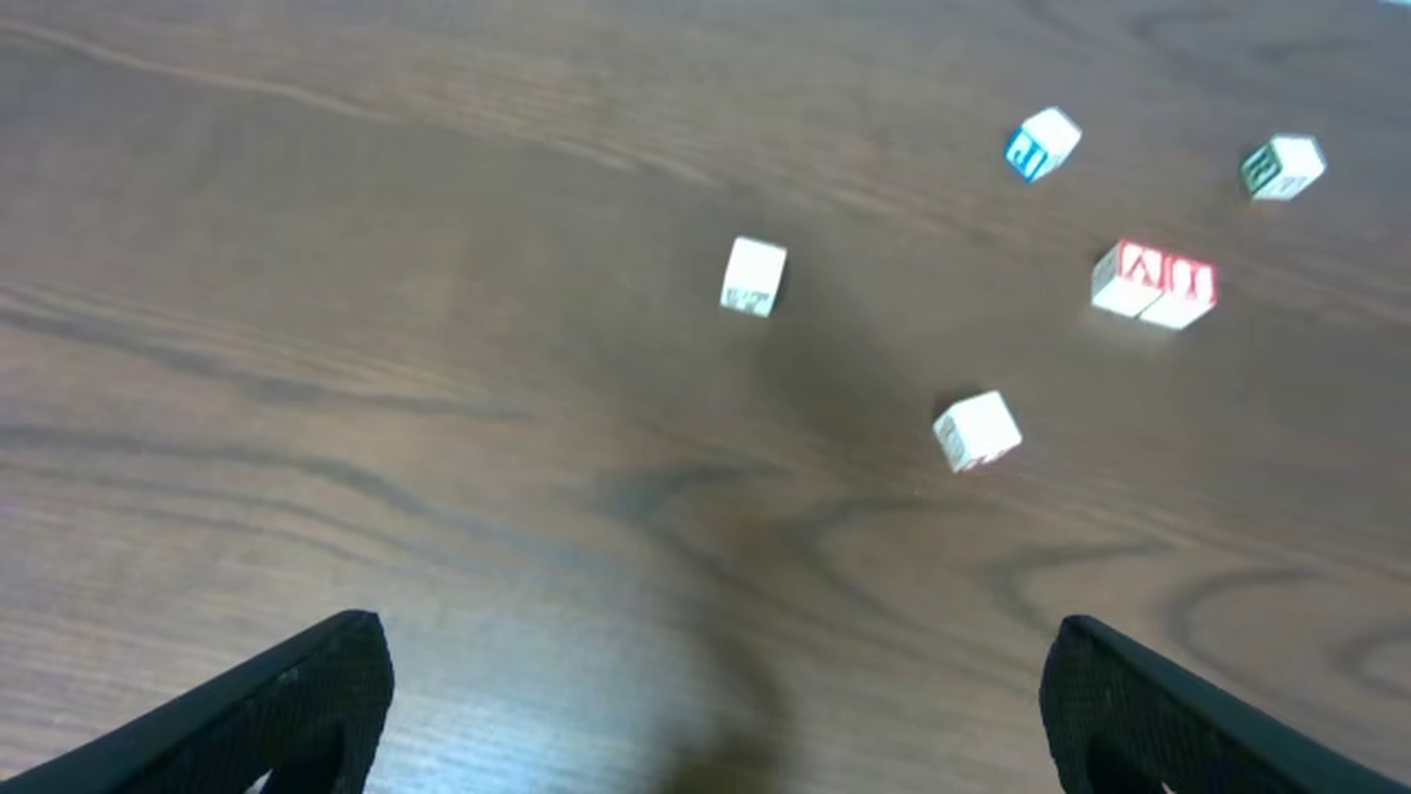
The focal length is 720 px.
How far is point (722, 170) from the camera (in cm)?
47.2
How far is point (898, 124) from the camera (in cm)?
50.2
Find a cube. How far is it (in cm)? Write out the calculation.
Pixel: (977, 431)
Edge pixels: (941, 447), (1011, 414)
Apparent size = sqrt((1011 - 941)**2 + (447 - 414)**2) = 77 px
Actual size ~ 4.1 cm
Depth = focal length * actual size / apparent size = 720 * 4.1 / 77 = 38.3 cm
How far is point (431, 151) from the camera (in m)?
0.459
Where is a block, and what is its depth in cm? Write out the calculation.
Pixel: (1046, 135)
Edge pixels: (1021, 124), (1062, 165)
Apparent size = sqrt((1062 - 1021)**2 + (165 - 124)**2) = 58 px
Actual size ~ 3.9 cm
Depth = focal length * actual size / apparent size = 720 * 3.9 / 58 = 48.4 cm
